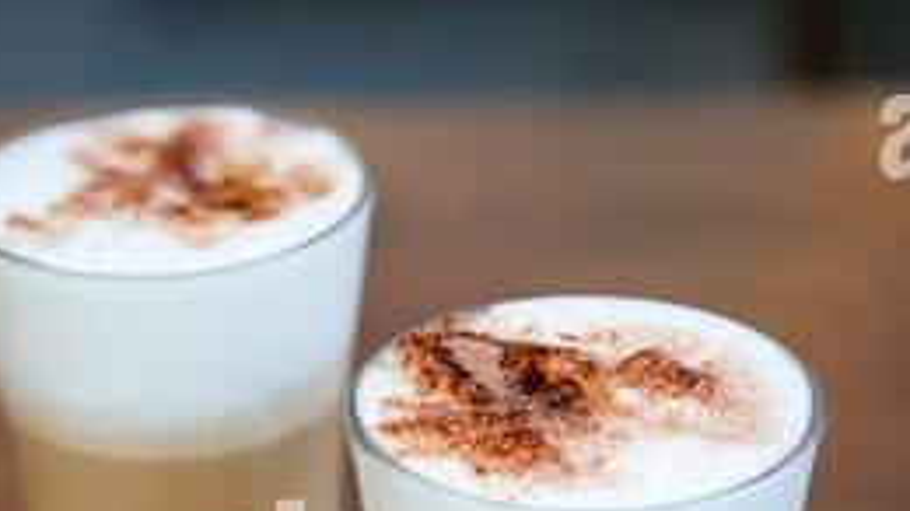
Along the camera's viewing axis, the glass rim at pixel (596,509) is 64 cm out.
